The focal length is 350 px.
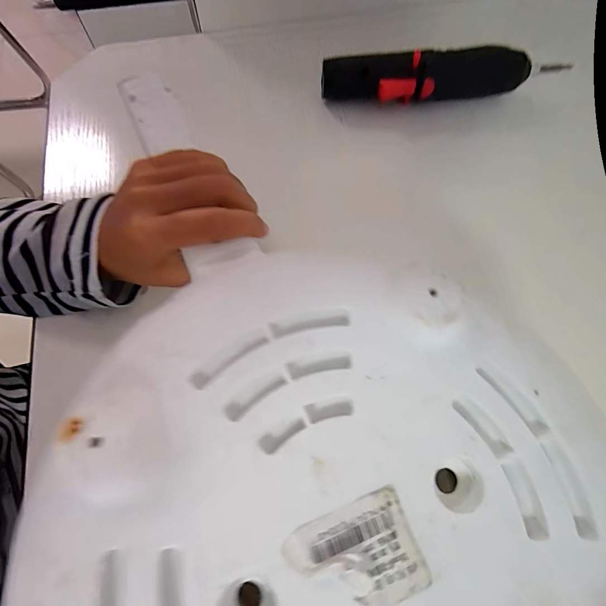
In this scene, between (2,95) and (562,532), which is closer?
(562,532)

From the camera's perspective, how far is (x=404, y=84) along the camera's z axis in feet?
1.030

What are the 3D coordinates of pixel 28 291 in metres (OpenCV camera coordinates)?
(-0.186, -0.008, 0.235)

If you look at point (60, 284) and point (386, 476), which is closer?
point (386, 476)

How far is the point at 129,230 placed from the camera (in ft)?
0.585

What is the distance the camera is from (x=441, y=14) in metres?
0.420

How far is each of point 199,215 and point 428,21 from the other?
0.441 meters

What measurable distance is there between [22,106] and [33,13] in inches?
30.91

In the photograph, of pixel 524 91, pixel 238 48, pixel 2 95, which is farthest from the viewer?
pixel 2 95

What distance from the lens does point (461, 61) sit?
321mm

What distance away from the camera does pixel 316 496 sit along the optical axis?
0.312 ft

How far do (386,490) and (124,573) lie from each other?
0.071 meters

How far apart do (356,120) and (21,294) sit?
0.315 m

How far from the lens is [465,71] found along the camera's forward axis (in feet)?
1.075

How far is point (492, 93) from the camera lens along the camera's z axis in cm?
34.3

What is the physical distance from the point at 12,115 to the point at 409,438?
6.530 ft

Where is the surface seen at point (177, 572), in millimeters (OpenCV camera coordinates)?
(-32, 68, 88)

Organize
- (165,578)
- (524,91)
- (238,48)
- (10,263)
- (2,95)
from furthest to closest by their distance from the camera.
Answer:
(2,95), (238,48), (524,91), (10,263), (165,578)

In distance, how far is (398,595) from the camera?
8.8 centimetres

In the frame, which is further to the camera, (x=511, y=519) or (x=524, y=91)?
(x=524, y=91)

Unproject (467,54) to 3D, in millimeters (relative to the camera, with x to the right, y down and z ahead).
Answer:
(151, -228, 318)

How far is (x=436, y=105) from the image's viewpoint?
0.341 meters
